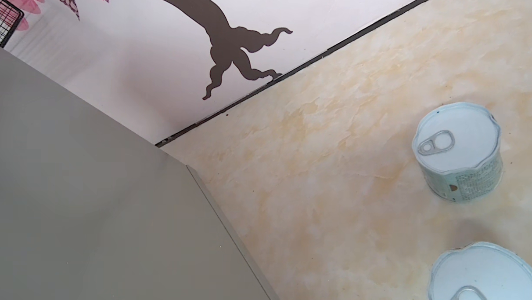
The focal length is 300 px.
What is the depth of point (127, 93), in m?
0.674
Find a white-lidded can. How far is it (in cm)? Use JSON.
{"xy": [458, 134], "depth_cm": 27.8}
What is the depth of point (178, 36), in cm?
57.4
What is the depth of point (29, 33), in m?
0.560
